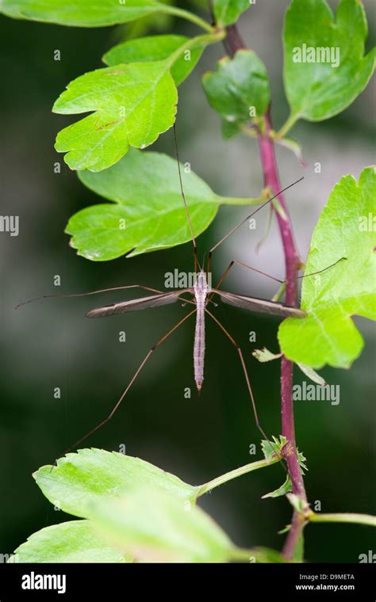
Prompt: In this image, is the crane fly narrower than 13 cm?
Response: Yes.

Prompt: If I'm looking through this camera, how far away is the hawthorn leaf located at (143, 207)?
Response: 15 cm.

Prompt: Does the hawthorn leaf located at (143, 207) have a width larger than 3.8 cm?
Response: No.

